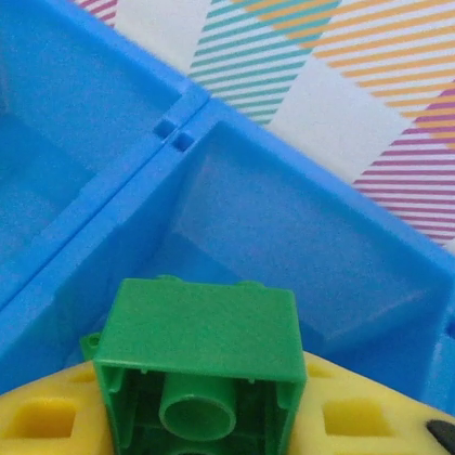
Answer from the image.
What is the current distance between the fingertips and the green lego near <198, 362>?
1.3in.
